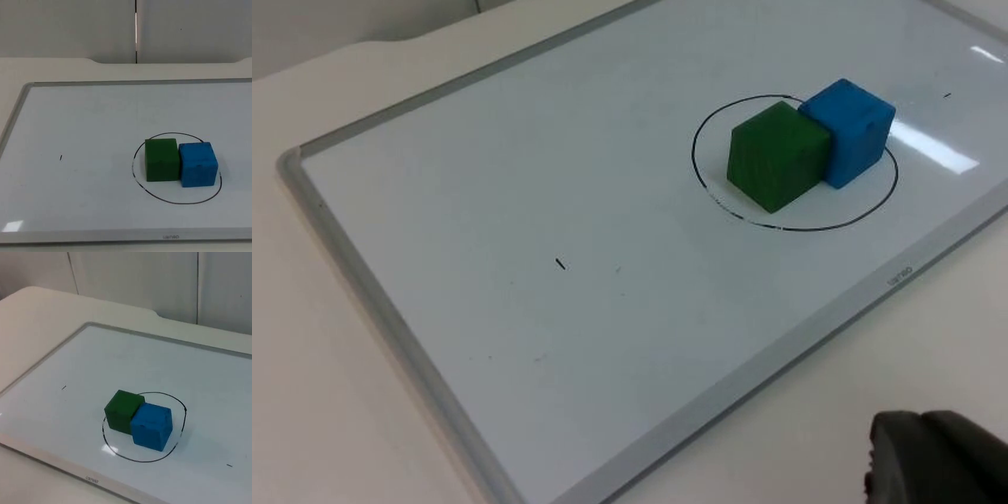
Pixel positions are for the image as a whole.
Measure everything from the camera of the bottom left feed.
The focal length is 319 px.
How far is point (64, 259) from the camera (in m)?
0.91
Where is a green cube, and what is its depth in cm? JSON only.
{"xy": [124, 408], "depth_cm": 50.8}
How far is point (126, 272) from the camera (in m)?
0.83
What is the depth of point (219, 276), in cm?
72.0
